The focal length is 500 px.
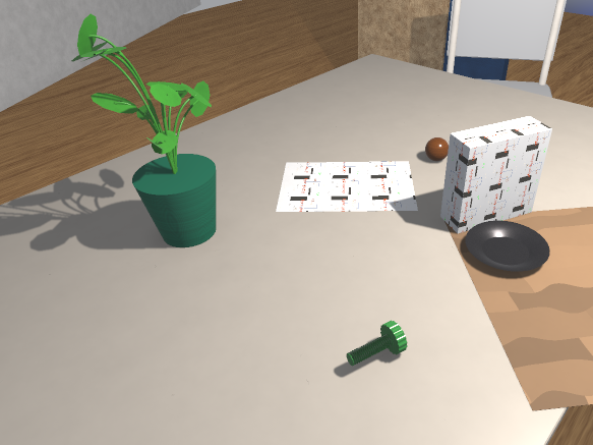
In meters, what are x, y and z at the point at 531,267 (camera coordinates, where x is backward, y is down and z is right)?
(-0.825, 0.077, 0.406)

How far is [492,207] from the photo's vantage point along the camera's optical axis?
0.933m

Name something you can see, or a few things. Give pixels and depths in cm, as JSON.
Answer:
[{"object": "ball", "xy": [436, 149], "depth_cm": 113.8}, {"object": "plate", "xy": [508, 245], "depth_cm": 89.5}, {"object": "box", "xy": [493, 172], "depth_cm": 88.4}]

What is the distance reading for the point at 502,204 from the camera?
0.938m

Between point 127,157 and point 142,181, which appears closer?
point 142,181

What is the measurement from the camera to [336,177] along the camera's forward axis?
1.147m

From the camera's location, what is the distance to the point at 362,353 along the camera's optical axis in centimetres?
69.4

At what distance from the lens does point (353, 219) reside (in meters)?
1.009

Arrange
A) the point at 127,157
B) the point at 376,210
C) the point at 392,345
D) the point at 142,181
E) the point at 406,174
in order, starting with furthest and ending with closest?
the point at 127,157 → the point at 406,174 → the point at 376,210 → the point at 142,181 → the point at 392,345

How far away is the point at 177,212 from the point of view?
910mm

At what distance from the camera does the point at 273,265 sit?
0.913 meters

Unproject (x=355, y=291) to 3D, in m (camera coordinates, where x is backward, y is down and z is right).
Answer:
(-0.838, 0.118, 0.101)

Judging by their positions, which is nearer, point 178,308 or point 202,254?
point 178,308

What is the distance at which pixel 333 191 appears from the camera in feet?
3.603

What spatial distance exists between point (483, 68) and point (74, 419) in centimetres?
232.8

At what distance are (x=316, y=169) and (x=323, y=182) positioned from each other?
0.063 meters

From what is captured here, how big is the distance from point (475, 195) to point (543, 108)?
0.670 m

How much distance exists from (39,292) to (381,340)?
1.974 ft
